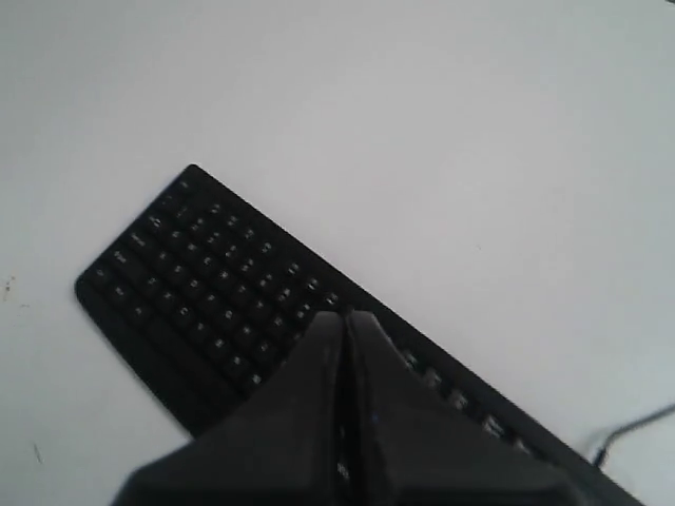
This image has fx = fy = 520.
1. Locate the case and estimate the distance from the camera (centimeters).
Can't see any case
2. Find the keyboard. Give the pixel, then the depth in centimeters.
(211, 300), 38cm
